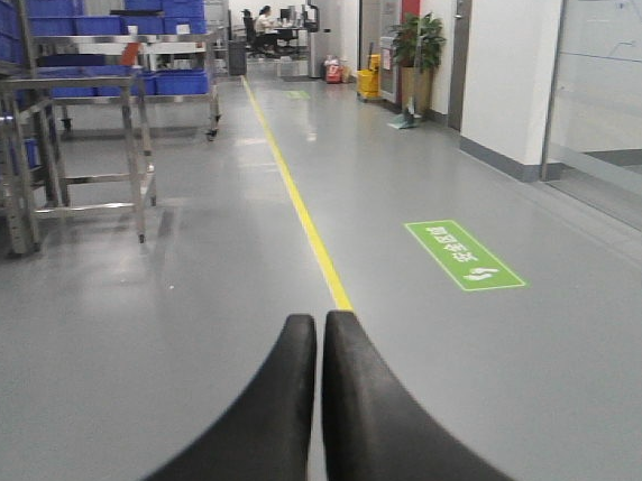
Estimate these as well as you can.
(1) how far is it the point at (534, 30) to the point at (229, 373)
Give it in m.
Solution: 2.731 meters
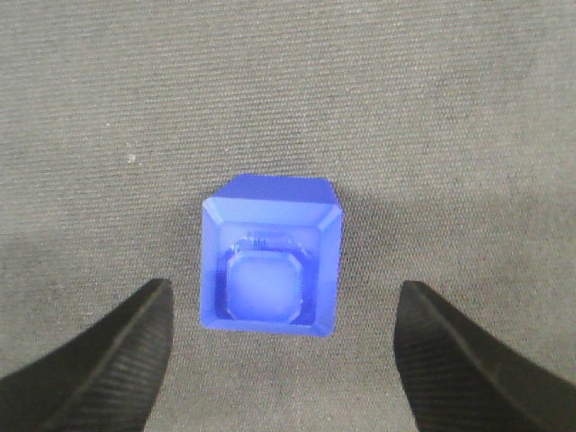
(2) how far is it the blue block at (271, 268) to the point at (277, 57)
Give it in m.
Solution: 0.114 meters
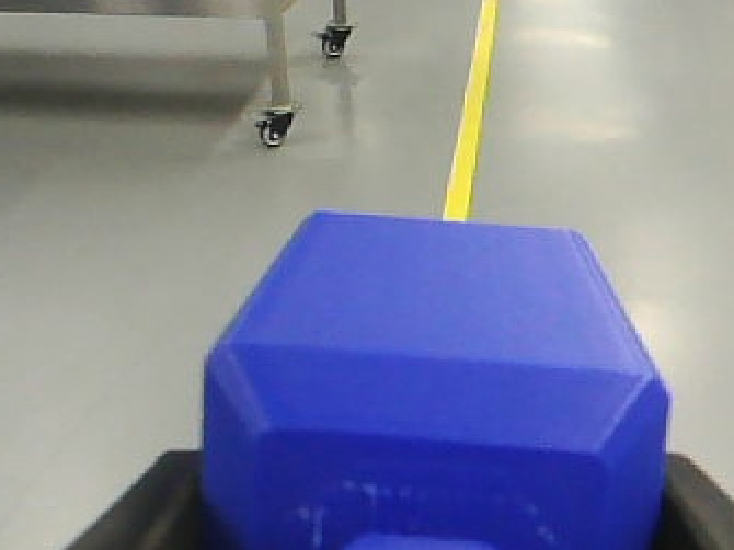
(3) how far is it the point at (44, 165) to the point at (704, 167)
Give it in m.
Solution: 1.636 meters
